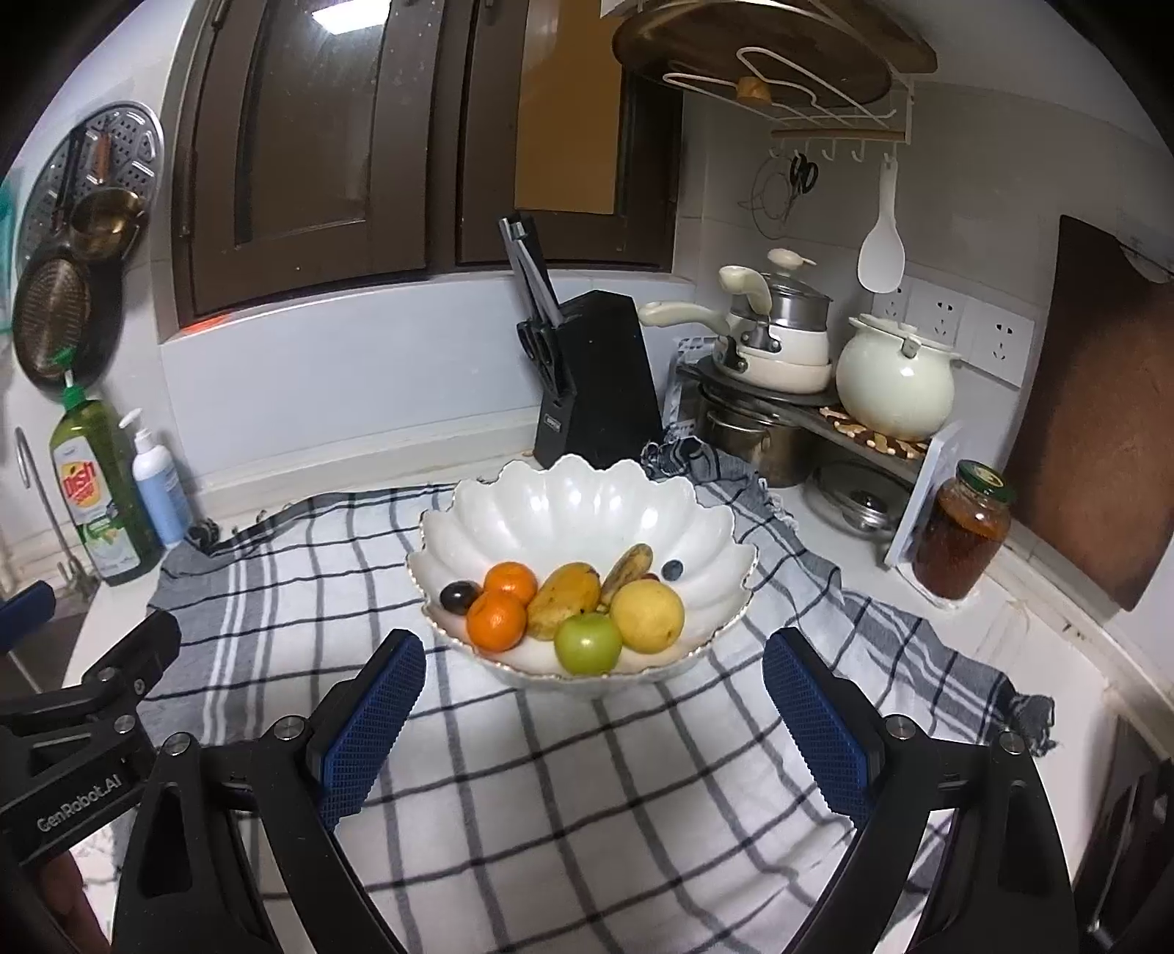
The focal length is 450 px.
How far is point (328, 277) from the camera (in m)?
0.44
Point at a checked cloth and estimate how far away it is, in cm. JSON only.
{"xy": [646, 820], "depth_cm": 23.3}
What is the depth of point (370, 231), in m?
0.43
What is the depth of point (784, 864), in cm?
19.5
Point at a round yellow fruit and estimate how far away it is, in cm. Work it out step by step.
Position in the image: (646, 610)
Endpoints: (633, 582), (665, 648)
Size in pixels = √((665 − 633)² + (648 − 582)²) = 73 px
Real size ≈ 5.5 cm
Distance from the camera = focal length × real size ÷ size in pixels = 450 × 5.5 ÷ 73 = 33.9 cm
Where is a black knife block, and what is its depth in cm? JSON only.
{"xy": [605, 419], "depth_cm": 55.9}
